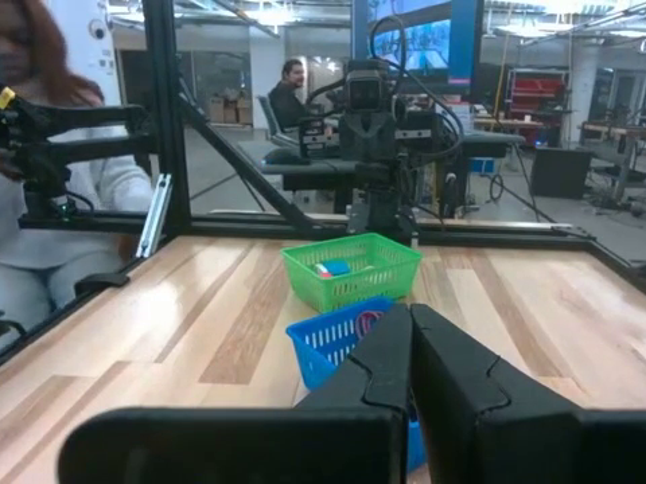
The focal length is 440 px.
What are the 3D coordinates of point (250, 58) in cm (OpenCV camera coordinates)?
(-59.9, -155.6, 377.9)

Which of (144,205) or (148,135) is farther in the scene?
(144,205)

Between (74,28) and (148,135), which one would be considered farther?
(74,28)

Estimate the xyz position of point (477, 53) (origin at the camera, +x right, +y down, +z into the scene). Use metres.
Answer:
(0.381, -0.467, 1.045)

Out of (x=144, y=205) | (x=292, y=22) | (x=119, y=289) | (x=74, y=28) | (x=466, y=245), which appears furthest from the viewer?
(x=292, y=22)

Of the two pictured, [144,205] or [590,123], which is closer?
[144,205]

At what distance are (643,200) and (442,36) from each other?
3.14m

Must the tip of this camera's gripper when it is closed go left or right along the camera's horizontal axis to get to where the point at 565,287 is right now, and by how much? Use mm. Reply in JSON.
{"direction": "right", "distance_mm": 323}

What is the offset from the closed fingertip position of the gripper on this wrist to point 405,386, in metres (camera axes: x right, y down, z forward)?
(-0.009, 0.003, -0.043)

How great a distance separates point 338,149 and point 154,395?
1.269ft

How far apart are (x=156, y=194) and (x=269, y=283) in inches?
11.04

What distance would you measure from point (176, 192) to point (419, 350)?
2.460 feet

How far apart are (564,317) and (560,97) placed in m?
3.68

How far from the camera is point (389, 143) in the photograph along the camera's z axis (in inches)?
22.24

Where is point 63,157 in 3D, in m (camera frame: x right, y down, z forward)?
(-0.432, -0.141, 0.776)

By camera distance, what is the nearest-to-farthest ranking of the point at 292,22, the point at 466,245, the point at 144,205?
the point at 466,245, the point at 144,205, the point at 292,22

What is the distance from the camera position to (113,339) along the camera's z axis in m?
0.47

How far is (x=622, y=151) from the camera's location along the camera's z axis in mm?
3427

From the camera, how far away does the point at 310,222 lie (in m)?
0.79

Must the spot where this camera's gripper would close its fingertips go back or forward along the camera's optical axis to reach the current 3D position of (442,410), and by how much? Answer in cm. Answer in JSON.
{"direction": "back", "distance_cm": 3.4}

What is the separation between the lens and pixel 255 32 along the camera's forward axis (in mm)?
3722

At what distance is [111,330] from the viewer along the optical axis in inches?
19.28

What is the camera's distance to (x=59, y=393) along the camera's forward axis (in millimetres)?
390

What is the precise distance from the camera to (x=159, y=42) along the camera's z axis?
0.71 metres

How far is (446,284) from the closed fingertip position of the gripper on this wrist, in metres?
0.52

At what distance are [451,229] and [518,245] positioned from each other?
0.406 ft

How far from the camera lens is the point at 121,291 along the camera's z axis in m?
0.59
